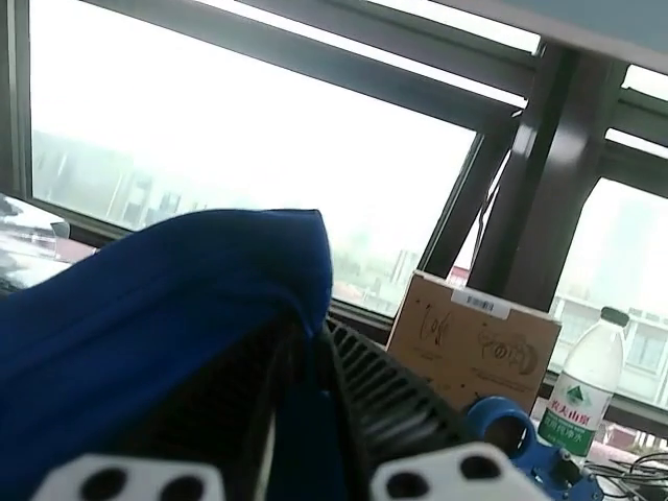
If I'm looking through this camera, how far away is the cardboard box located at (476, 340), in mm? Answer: It's 594 millimetres away.
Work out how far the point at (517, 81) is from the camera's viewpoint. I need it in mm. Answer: Looks like 753 millimetres.
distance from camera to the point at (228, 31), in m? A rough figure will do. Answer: About 0.79 metres.
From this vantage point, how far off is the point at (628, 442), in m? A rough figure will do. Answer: 0.77 metres.
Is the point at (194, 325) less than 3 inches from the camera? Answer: no
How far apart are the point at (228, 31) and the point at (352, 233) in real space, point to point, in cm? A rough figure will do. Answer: They're about 41 centimetres apart.
